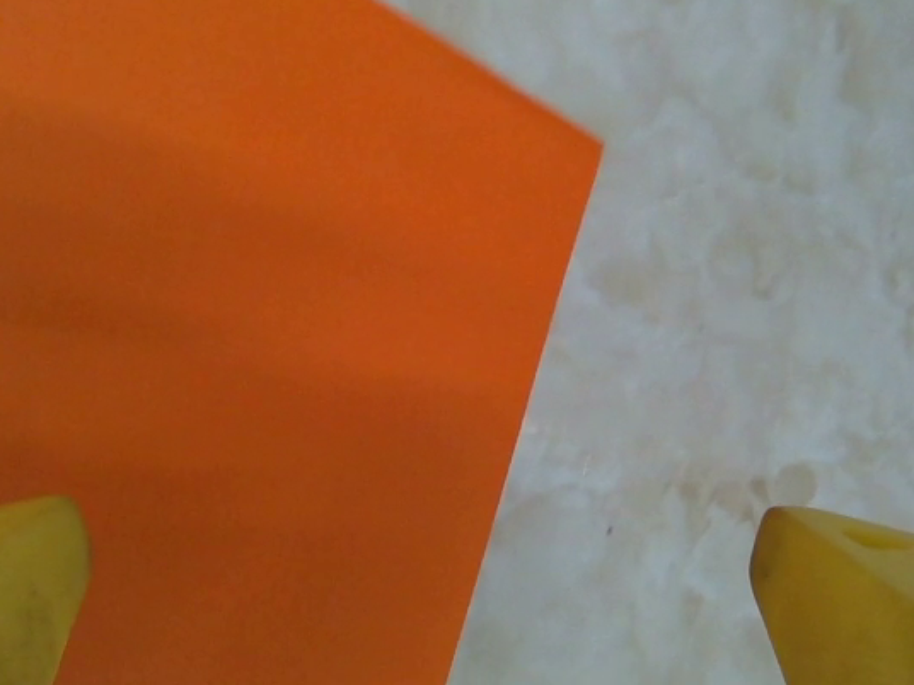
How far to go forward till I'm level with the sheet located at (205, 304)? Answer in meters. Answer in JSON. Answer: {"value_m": 0.063}
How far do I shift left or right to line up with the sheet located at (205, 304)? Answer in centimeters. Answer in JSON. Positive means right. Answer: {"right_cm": -4.8}
